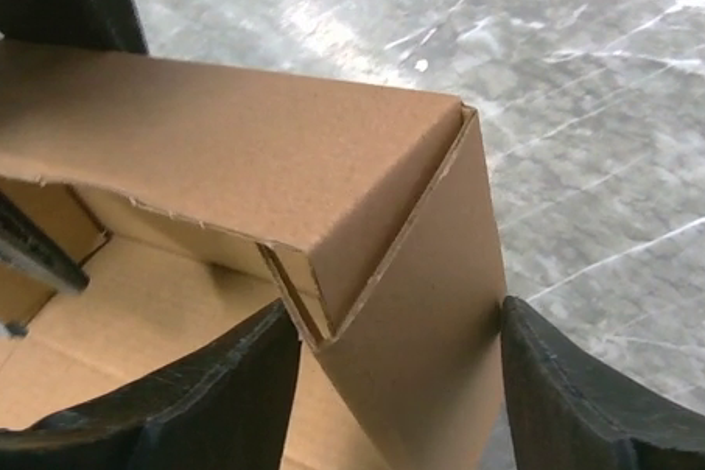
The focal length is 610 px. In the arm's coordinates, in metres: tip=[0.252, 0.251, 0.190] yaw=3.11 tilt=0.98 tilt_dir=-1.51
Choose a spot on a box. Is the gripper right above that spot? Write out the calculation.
Box: pixel (215, 192)
Where the gripper would land: (397, 312)
Gap right in the image ≈ -0.019 m
Gap up in the image ≈ 0.019 m
Image right, in the arm's axes = (cos(yaw), sin(yaw)) = (cos(3.11), sin(3.11)) = (-1.000, 0.032)
Image up, in the arm's axes = (-sin(yaw), cos(yaw)) = (-0.032, -1.000)
Move = gap right × image right + gap up × image up = -0.019 × (-1.000, 0.032) + 0.019 × (-0.032, -1.000) = (0.018, -0.020) m
Target = tip + move = (0.252, 0.251) + (0.018, -0.020) = (0.270, 0.231) m
Length of the move = √(0.018² + (-0.020)²) = 0.027 m
Lined up (within 0.02 m)? 0.027 ≥ 0.02, so no
